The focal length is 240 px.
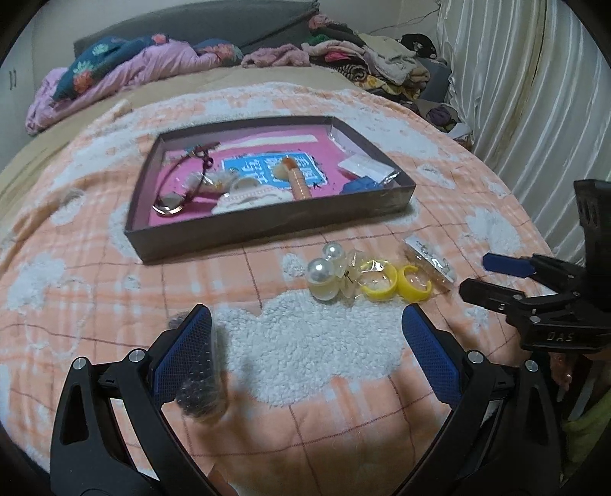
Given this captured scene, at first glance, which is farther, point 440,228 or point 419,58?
point 419,58

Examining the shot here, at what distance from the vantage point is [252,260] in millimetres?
197

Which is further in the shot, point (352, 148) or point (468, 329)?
point (352, 148)

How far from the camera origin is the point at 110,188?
0.24 metres

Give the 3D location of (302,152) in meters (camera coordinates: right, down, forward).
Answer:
(-0.003, -0.136, 0.334)

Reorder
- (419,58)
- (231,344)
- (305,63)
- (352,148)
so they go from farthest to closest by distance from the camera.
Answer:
(419,58) > (305,63) > (352,148) > (231,344)

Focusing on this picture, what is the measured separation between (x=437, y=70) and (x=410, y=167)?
1754 mm

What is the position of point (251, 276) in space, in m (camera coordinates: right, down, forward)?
(-0.044, 0.027, 0.188)

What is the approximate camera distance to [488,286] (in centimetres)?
12.5

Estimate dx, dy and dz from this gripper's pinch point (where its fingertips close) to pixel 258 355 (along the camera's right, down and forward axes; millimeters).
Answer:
(-33, 45, 20)

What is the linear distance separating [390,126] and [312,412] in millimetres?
582

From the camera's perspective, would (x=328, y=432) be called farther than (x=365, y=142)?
No

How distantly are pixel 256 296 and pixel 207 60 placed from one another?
1.49 m

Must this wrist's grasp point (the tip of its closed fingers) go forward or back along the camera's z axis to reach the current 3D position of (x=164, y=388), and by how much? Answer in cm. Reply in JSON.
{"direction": "back", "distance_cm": 7.1}

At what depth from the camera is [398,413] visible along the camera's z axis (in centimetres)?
12.9

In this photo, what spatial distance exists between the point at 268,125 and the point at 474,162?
0.47 meters

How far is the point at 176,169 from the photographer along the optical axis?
277 millimetres

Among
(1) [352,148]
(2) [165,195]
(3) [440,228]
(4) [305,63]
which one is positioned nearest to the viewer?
(2) [165,195]

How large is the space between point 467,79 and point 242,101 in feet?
5.72

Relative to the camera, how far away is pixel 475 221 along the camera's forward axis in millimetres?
280

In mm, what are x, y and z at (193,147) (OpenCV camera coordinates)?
(-177, -152, 322)

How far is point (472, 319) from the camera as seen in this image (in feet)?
0.59

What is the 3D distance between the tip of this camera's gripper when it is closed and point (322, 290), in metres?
0.05

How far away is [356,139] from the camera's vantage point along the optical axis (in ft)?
1.11

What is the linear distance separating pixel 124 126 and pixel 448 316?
71.4cm

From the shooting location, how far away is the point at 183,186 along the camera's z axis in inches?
10.01

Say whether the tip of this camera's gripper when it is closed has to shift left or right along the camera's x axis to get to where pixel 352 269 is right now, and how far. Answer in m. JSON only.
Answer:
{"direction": "right", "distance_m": 0.038}
